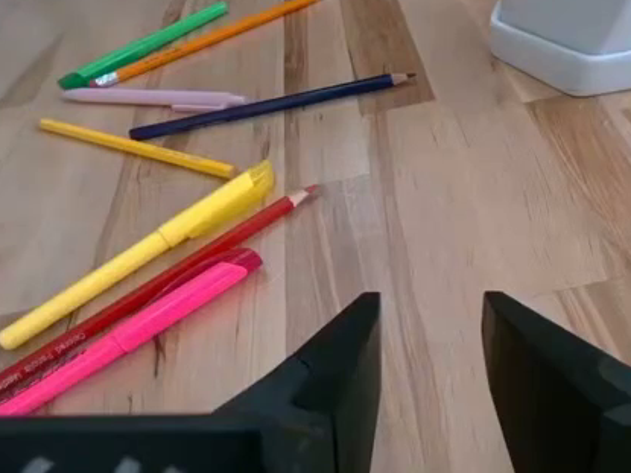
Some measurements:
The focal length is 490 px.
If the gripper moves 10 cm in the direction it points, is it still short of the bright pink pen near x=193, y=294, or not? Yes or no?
No.
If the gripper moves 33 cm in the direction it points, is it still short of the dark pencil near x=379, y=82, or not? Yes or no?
No.
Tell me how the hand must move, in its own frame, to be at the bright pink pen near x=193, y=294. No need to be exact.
9 cm to the left, 4 cm down, 8 cm forward.
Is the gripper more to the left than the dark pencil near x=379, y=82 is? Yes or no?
No.
